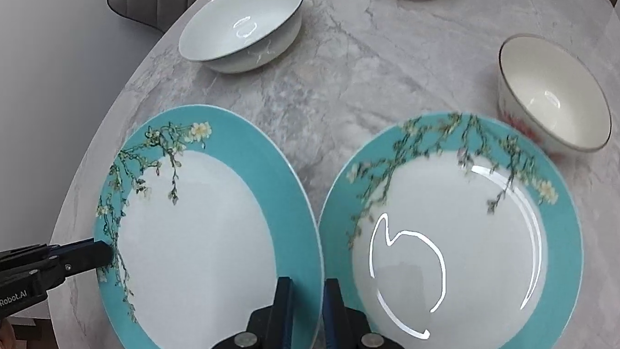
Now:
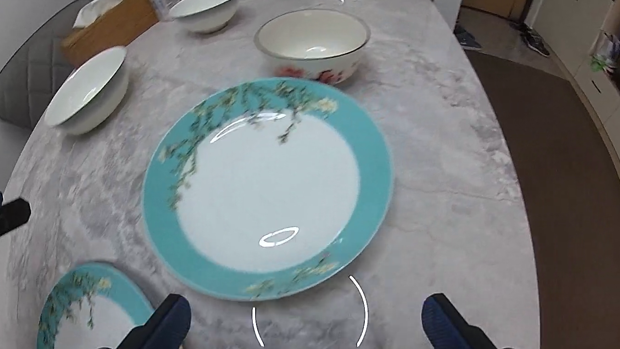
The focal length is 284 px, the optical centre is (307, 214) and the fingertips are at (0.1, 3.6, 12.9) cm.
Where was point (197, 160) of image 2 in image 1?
[390, 188]
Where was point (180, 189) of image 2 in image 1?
[362, 222]
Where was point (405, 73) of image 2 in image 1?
[609, 165]
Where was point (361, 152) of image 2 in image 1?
[553, 266]
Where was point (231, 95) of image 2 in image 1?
[452, 122]
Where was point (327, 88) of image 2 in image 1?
[554, 170]
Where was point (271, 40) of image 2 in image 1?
[512, 70]
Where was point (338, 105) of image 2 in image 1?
[558, 198]
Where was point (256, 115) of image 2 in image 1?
[470, 159]
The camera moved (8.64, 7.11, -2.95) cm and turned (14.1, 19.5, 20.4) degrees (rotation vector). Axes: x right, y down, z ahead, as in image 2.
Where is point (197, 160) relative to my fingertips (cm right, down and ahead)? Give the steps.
Match in image 1: (390, 188)
Lens distortion: too large to triangulate
Depth by eye ~ 23.2 cm
Right of the camera ~ -9.6 cm
Down from the camera ~ -4.7 cm
Offset = (right, down, depth) - fingertips = (-9.6, -4.7, 23.2) - (0.1, 3.6, 12.9) = (-9.7, -8.3, 10.3) cm
Between the fingers? no
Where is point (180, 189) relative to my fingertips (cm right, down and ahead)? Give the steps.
Match in image 1: (362, 222)
Lens distortion: small
Corrected for the turn = (362, 222) rotated by (-14.1, -19.5, -20.4) degrees = (278, 290)
Parallax in y = 290 - 189 = 101 px
Pixels from centre = 290 - 214 = 76 px
Depth = (focal length * move down - pixels from centre * move ahead) / parallax = (284 * 7.11 - 76 * (-2.95)) / 101 = (2019.24 - (-224.2)) / 101 = 2243.44 / 101 = 22.2 cm
Right of the camera ~ -10.7 cm
Down from the camera ~ -2.1 cm
Offset = (right, down, depth) - fingertips = (-10.7, -2.1, 22.2) - (0.1, 3.6, 12.9) = (-10.8, -5.7, 9.3) cm
Between the fingers? no
